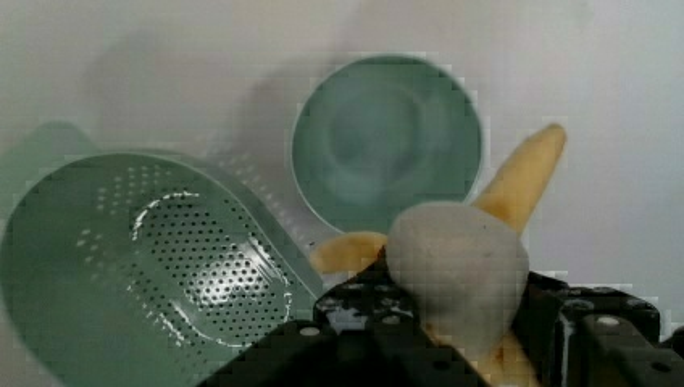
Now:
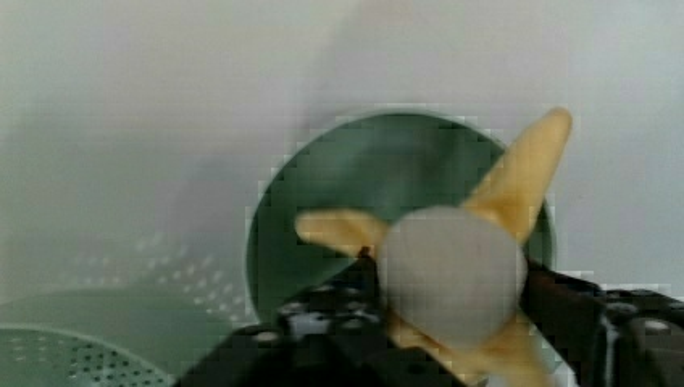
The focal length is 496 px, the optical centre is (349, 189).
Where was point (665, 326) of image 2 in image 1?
on the gripper
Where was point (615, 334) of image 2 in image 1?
on the gripper
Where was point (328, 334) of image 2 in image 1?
on the gripper
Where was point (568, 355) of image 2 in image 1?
on the gripper
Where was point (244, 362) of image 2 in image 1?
on the gripper
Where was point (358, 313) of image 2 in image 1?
on the gripper
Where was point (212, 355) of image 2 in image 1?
on the gripper
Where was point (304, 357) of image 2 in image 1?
on the gripper
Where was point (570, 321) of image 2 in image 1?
on the gripper
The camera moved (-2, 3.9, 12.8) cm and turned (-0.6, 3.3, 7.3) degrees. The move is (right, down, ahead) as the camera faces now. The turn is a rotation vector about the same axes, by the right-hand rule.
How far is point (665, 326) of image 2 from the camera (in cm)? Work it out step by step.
Match in image 1: it moves with the camera, so can't triangulate
Depth ≈ 11.2 cm
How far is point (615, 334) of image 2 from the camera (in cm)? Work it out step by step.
Match in image 1: it moves with the camera, so can't triangulate
Depth ≈ 11.8 cm
